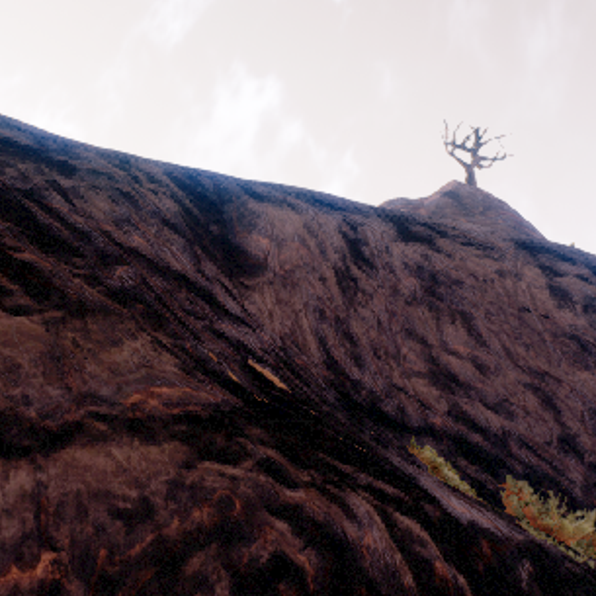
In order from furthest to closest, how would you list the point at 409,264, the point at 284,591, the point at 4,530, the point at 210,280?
the point at 409,264, the point at 210,280, the point at 284,591, the point at 4,530

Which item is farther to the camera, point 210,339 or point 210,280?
point 210,280

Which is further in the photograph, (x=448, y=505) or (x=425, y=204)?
(x=425, y=204)

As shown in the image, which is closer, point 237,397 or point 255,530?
point 255,530

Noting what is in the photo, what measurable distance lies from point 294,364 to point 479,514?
7.41ft

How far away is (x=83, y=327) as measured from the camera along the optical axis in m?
3.52

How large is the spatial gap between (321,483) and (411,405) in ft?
16.0

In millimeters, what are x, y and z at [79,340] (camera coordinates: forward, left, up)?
(3367, 1216, -238)

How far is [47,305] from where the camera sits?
3.45m

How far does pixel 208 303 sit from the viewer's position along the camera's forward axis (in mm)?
5464

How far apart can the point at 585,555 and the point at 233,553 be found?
393 centimetres

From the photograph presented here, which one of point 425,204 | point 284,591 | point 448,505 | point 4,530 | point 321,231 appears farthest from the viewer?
point 425,204

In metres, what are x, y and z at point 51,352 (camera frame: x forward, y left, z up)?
(3.11, 1.27, -0.28)

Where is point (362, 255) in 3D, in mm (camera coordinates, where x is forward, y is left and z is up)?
(9549, -892, 675)

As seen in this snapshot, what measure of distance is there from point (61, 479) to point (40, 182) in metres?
3.03

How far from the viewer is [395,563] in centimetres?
333

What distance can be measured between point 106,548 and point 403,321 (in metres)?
7.41

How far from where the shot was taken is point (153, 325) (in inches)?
165

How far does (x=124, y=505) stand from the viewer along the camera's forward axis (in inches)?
104

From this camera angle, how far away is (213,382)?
13.0ft

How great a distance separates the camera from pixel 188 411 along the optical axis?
11.2ft

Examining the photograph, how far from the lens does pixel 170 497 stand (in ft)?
9.24

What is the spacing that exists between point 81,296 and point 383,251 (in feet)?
22.8
